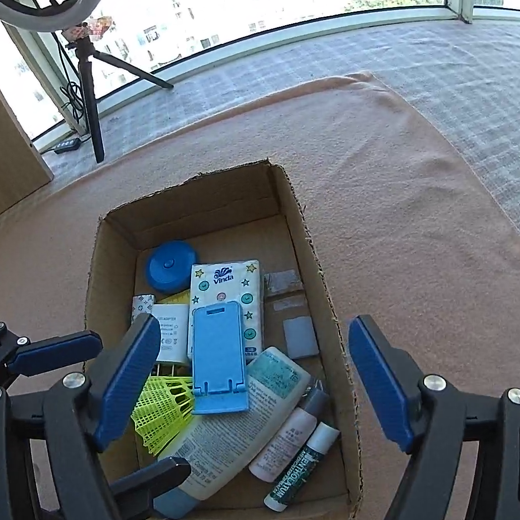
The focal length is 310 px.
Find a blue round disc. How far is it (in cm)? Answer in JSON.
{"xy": [169, 265], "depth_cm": 26.5}
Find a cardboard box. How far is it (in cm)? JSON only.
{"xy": [239, 213], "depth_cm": 28.2}
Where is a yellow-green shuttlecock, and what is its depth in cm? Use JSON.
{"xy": [163, 408], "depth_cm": 16.8}
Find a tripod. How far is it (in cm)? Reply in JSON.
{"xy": [84, 49], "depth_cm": 35.3}
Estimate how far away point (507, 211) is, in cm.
23.5
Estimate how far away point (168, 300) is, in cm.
25.9
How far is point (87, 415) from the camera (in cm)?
6.3
